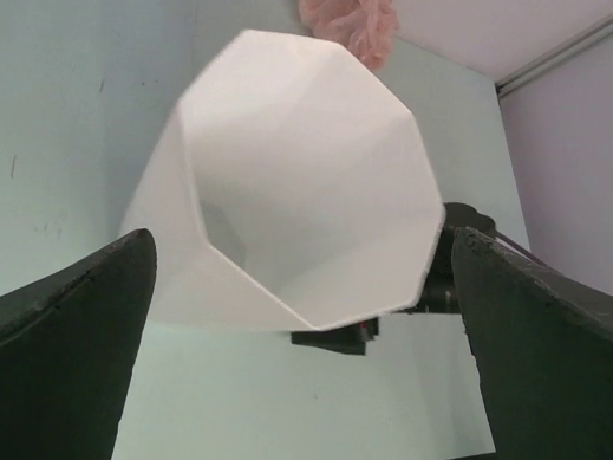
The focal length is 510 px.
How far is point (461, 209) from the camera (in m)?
0.527
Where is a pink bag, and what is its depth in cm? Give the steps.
Pixel: (349, 15)
Opposite edges: (302, 22), (398, 22)
Span in pixels = 398 − 302 = 96 px
True span ≈ 15.2 cm
Depth = focal length × true span / span in pixels = 510 × 15.2 / 96 = 80.8 cm
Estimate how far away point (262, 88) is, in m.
0.434
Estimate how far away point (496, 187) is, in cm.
96.8
